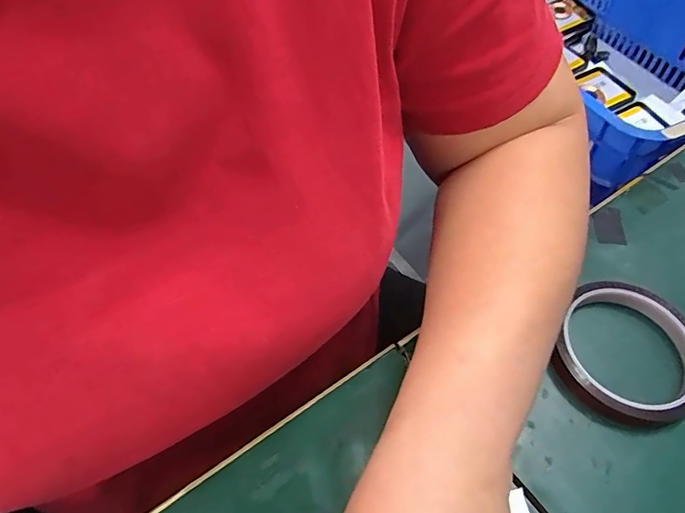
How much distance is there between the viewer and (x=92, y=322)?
172 millimetres

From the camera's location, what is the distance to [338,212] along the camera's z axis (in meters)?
0.20

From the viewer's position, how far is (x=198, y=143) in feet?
0.54

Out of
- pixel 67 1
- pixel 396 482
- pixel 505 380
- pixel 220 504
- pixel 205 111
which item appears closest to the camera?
pixel 67 1

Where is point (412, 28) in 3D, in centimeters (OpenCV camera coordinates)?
(3.0, -9.5, 19.7)

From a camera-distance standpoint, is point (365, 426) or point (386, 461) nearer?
point (386, 461)

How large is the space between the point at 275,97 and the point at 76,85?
2.36 inches

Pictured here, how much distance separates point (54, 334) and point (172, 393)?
0.171 ft

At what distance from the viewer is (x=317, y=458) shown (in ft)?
0.88

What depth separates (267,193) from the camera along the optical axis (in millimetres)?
181

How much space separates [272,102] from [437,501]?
156 mm

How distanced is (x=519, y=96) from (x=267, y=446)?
23.5cm

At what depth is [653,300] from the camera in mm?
305

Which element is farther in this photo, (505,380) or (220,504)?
(220,504)

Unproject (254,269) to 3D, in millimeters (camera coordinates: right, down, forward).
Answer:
(-35, 5, 194)

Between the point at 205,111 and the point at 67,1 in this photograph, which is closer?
the point at 67,1

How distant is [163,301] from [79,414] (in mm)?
52

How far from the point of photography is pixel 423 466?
180mm

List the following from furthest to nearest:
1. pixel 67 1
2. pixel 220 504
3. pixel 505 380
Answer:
pixel 220 504
pixel 505 380
pixel 67 1

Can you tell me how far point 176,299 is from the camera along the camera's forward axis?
18.5cm

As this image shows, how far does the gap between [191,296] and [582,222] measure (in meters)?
0.21

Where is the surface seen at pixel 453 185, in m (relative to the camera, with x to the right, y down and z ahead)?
(0.065, -0.041, 0.272)

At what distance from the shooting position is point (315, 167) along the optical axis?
0.608 feet
